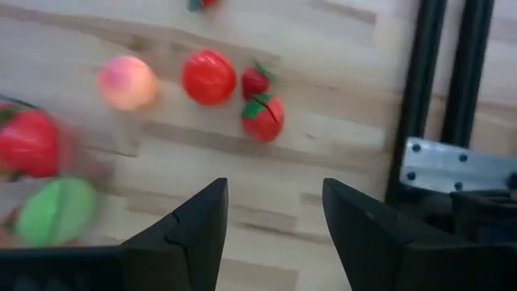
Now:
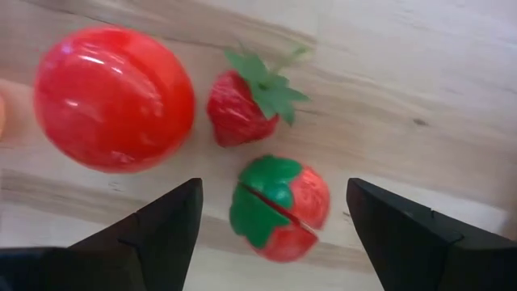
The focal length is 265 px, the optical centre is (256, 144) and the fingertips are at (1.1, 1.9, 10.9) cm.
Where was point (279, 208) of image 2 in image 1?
[263, 103]
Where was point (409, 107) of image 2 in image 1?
[325, 82]
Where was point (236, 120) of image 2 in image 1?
[254, 80]
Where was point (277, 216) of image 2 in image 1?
[261, 106]
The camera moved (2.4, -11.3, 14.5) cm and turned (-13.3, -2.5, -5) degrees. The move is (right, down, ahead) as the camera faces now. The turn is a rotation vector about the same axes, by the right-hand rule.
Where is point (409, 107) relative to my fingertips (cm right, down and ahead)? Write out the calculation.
In image 1: (325, 82)
Lens distortion: small
With the camera's turn undone = (325, 82) rotated by (13.3, 2.5, 5) degrees = (353, 18)
Parallax in y = 18 − 107 = -89 px
Pixels from centre = 18 − 144 = -126 px
Depth = (focal length × move down − pixels from centre × move ahead) / parallax = (265 × (-11.3) − (-126) × 14.5) / (-89) = (-2994.5 − (-1827)) / (-89) = -1167.5 / (-89) = 13.1 cm
Right of the camera = (x − centre x) × depth / focal length = (409 − 256) × 13.1 / 265 = 7.6 cm
Down from the camera = (y − centre y) × depth / focal length = (107 − 144) × 13.1 / 265 = -1.8 cm
From the fingertips = (right, down, depth) − fingertips = (7.6, -1.8, 13.1) − (1.1, 1.9, 10.9) = (6.5, -3.7, 2.2) cm
Would closing now pinch that exact spot? no
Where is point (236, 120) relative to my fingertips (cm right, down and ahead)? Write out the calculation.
In image 1: (254, 80)
Lens distortion: small
With the camera's turn undone = (254, 80) rotated by (13.3, 2.5, 5) degrees = (275, 10)
Parallax in y = 10 − 120 = -110 px
Pixels from centre = 10 − 144 = -134 px
Depth = (focal length × move down − pixels from centre × move ahead) / parallax = (265 × (-11.3) − (-134) × 14.5) / (-110) = (-2994.5 − (-1943)) / (-110) = -1051.5 / (-110) = 9.6 cm
Right of the camera = (x − centre x) × depth / focal length = (236 − 256) × 9.6 / 265 = -0.7 cm
Down from the camera = (y − centre y) × depth / focal length = (120 − 144) × 9.6 / 265 = -0.9 cm
From the fingertips = (right, down, depth) − fingertips = (-0.7, -0.9, 9.6) − (1.1, 1.9, 10.9) = (-1.8, -2.8, -1.3) cm
Would closing now pinch that exact spot? no
